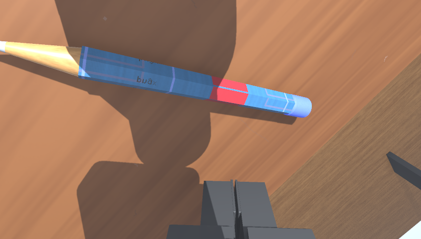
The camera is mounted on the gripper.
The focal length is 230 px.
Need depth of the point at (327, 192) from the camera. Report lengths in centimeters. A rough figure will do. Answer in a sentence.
From where the picture was taken, the point at (327, 192) is about 181cm away.
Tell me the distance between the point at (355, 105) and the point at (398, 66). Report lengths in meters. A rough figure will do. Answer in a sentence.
Taking depth into account, the point at (355, 105) and the point at (398, 66) are 0.03m apart.
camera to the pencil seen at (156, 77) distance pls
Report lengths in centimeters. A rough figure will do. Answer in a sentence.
Along the camera's viewing axis, the pencil seen at (156, 77) is 8cm out.
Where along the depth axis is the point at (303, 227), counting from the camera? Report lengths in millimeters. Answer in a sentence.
The distance between the lens and the point at (303, 227) is 1958mm.
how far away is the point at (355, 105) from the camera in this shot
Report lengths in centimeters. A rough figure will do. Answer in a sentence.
From where the picture was taken, the point at (355, 105) is about 15cm away.
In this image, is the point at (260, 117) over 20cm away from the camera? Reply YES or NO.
NO
